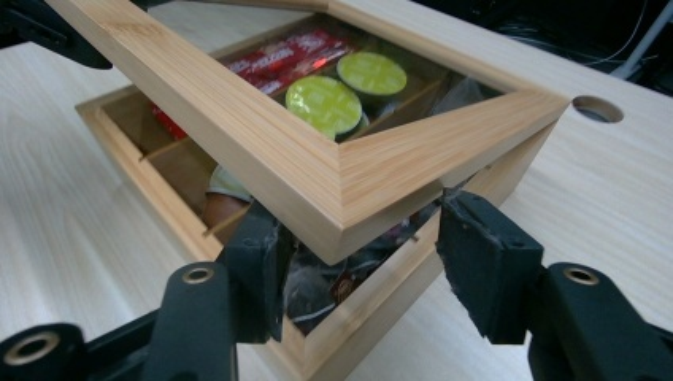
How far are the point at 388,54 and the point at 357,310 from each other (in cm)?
21.8

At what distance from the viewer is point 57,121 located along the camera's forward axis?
32.8cm

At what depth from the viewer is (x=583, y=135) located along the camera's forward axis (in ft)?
1.105

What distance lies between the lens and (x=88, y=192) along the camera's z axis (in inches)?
10.65

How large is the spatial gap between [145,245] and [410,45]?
0.253 metres

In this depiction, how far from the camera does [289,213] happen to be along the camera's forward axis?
8.5cm

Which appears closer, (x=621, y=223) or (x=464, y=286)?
(x=464, y=286)

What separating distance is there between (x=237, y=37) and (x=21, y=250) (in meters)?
0.334

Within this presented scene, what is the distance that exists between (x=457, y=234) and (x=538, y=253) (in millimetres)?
20

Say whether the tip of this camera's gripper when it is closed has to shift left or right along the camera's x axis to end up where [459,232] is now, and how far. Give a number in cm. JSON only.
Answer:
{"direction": "right", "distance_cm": 2.2}

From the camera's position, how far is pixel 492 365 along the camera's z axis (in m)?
0.196

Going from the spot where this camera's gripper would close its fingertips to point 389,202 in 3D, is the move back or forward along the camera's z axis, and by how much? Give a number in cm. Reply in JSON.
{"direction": "back", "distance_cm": 2.7}

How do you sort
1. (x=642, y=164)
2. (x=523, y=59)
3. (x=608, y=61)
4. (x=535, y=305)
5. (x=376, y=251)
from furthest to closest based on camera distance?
(x=608, y=61), (x=523, y=59), (x=642, y=164), (x=376, y=251), (x=535, y=305)

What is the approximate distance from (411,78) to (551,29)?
6.840ft

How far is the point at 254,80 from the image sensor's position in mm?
249

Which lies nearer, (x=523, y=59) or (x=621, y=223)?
(x=621, y=223)

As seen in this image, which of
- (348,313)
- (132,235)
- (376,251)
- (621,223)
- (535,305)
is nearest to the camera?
(535,305)

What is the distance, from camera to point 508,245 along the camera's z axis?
70 mm

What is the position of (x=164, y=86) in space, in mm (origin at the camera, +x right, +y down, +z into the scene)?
(-57, -34, 114)

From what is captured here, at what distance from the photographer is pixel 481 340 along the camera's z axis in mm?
205

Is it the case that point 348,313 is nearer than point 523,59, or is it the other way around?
point 348,313

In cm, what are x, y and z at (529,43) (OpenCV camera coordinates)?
(103.8, -78.7, 183.8)

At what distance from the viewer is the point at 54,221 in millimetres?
252

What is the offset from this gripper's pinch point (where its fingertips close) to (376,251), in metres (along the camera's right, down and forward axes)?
(0.015, 0.029, 0.086)

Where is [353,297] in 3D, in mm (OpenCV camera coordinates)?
(7, 44, 141)

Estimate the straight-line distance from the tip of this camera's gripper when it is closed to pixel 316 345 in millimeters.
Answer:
56

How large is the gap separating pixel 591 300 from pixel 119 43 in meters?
0.165
